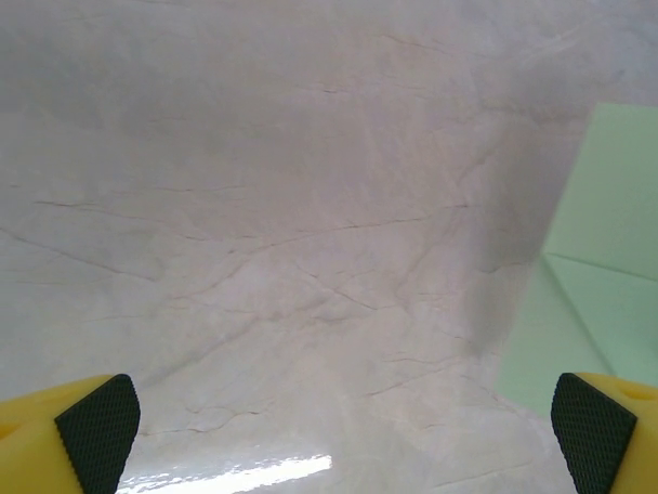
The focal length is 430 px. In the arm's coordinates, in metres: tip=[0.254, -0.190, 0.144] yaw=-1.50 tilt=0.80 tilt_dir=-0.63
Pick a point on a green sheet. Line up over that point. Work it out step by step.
Green sheet: pixel (607, 309)
Where the gripper would land: (191, 340)
Offset right in the image ~ 0.204 m
Offset up in the image ~ 0.011 m
Image right, in the arm's axes = (cos(yaw), sin(yaw)) = (cos(-1.50), sin(-1.50)) = (0.071, -0.997)
Image up, in the arm's axes = (-sin(yaw), cos(yaw)) = (0.997, 0.071)
Move = offset right * image right + offset up * image up = 0.204 * (0.071, -0.997) + 0.011 * (0.997, 0.071) = (0.025, -0.203) m
Target = tip + move = (0.254, -0.190) + (0.025, -0.203) = (0.279, -0.393) m
Length of the move = sqrt(0.025**2 + (-0.203)**2) = 0.205 m
Already lined up (within 0.02 m)? 0.205 >= 0.02, so no
